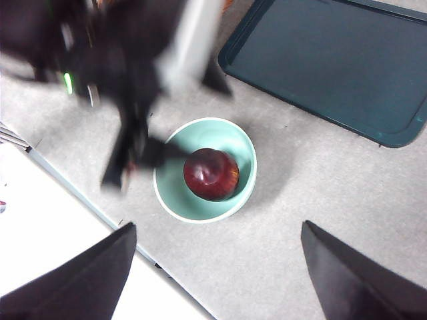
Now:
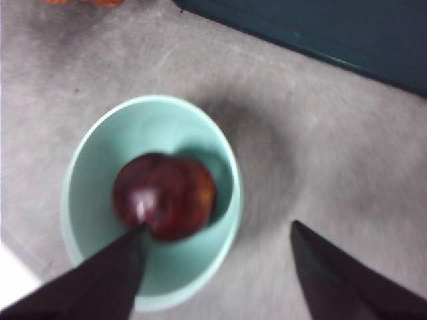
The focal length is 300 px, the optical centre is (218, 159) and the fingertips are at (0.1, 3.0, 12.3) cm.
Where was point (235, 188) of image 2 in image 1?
[252, 173]
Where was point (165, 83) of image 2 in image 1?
[211, 114]
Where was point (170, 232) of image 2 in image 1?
[215, 188]
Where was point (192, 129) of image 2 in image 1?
[229, 138]
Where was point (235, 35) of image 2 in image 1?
[257, 91]
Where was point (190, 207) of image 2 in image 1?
[227, 177]
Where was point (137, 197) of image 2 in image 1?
[199, 168]
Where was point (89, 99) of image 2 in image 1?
[160, 120]
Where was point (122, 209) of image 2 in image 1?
[189, 175]
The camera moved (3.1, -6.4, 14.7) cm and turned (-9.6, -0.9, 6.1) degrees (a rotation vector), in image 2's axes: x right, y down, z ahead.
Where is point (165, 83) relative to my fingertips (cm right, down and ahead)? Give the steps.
Match in image 1: (211, 114)
Lens distortion: small
Without the rotation = (211, 114) rotated by (9.6, 0.9, -6.1) degrees = (208, 62)
Shift in x = 208 - 165 = 43 px
Pixels from centre = 208 - 218 = -10 px
Depth = (focal length * move right - pixels from centre * move ahead) / shift = (300 * 3.1 - (-10) * 14.7) / 43 = (930 - (-147)) / 43 = 1077 / 43 = 25.0 cm
Right of the camera = (x - centre x) * depth / focal length = (165 - 218) * 25.0 / 300 = -4.4 cm
Down from the camera = (y - centre y) * depth / focal length = (83 - 159) * 25.0 / 300 = -6.3 cm
Offset = (right, down, depth) - fingertips = (-4.4, -6.3, 25.0) - (0.1, 3.0, 12.3) = (-4.5, -9.3, 12.7) cm
Would closing now pinch that exact spot? no
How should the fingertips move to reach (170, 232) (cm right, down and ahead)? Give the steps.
Match in image 1: (215, 188)
Lens distortion: small
Without the rotation = (215, 188) rotated by (9.6, 0.9, -6.1) degrees = (220, 138)
Shift in y = 138 - 232 = -94 px
Pixels from centre = 138 - 159 = -21 px
Depth = (focal length * move down - pixels from centre * move ahead) / shift = (300 * (-6.4) - (-21) * 14.7) / (-94) = (-1920 - (-308.7)) / (-94) = -1611.3 / (-94) = 17.1 cm
Right of the camera = (x - centre x) * depth / focal length = (170 - 218) * 17.1 / 300 = -2.7 cm
Down from the camera = (y - centre y) * depth / focal length = (232 - 159) * 17.1 / 300 = 4.2 cm
Offset = (right, down, depth) - fingertips = (-2.7, 4.2, 17.1) - (0.1, 3.0, 12.3) = (-2.8, 1.2, 4.8) cm
Would closing now pinch that exact spot? no
